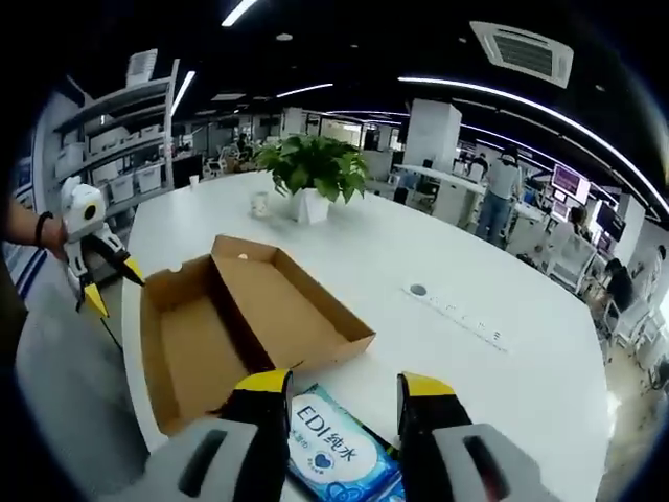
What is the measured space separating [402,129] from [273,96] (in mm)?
3813

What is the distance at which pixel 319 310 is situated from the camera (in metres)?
0.38

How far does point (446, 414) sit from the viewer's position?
6.5 cm

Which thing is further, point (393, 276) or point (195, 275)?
point (393, 276)

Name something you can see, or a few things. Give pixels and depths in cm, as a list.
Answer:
- wipes (336, 453): 15.1 cm

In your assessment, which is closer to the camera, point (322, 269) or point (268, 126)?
point (322, 269)

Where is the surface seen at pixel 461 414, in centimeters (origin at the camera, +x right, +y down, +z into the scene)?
(4.5, 5.6, 6.3)

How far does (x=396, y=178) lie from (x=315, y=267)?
12.201 feet

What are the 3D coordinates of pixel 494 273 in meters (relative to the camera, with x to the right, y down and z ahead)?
(0.493, 0.011, 0.602)

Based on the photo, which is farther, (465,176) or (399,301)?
(465,176)

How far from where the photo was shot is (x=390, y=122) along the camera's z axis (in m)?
5.29

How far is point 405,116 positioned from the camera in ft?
16.13

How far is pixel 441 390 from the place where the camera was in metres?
0.08

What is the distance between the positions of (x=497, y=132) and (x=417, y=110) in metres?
2.33

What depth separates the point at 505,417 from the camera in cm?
22.1

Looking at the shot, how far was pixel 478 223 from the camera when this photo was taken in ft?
8.00

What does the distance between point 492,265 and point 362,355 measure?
0.61 m

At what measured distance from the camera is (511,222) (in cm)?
225.9
